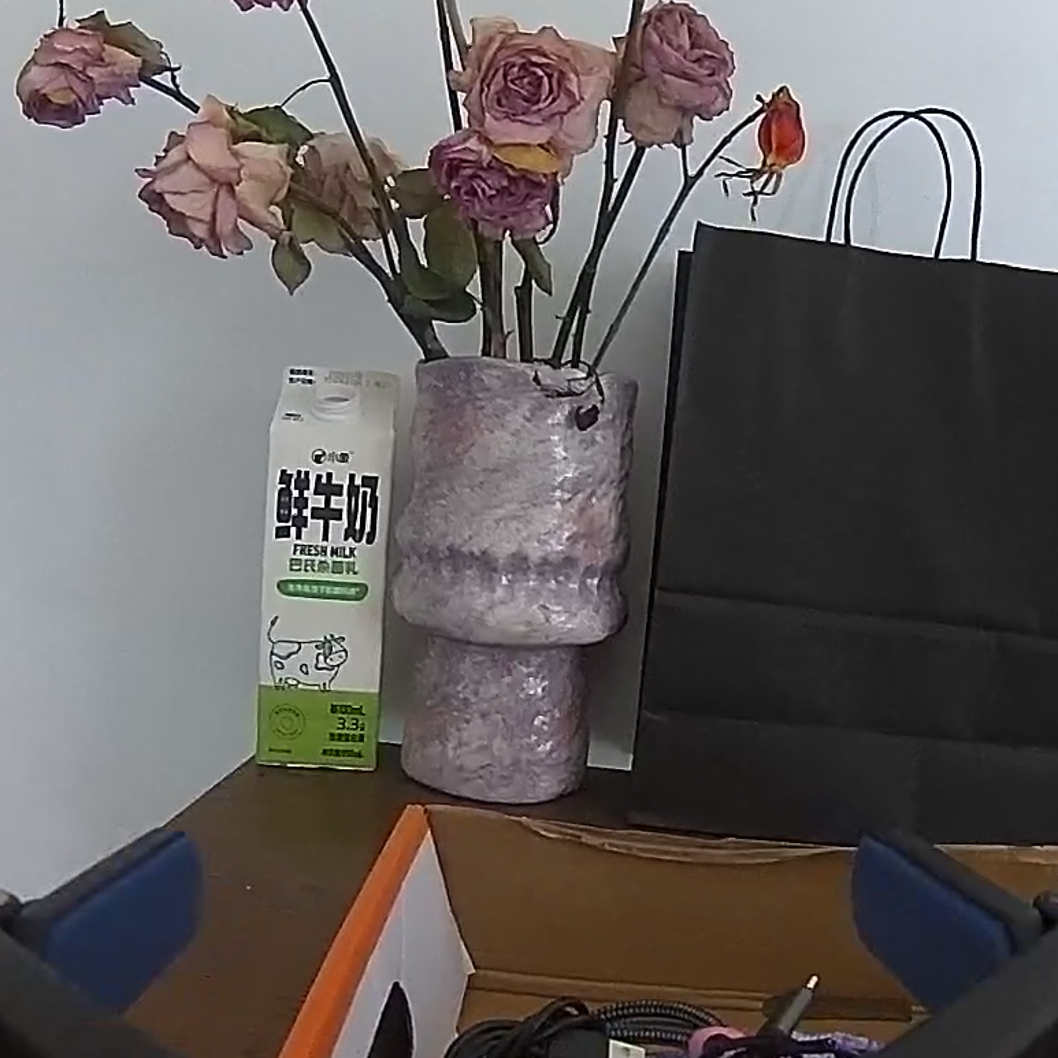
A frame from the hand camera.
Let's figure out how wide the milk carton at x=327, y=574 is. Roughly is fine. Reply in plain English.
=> Width-wise, the milk carton at x=327, y=574 comes in at 7 cm.
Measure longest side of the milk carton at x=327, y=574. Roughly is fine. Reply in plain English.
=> End to end, the milk carton at x=327, y=574 spans about 23 cm.
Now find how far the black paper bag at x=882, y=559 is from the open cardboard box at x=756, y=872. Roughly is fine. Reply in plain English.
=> The distance from the open cardboard box at x=756, y=872 to the black paper bag at x=882, y=559 is 24 cm.
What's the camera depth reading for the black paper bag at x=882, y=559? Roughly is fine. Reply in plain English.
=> The black paper bag at x=882, y=559 appears at a camera distance of 52 cm.
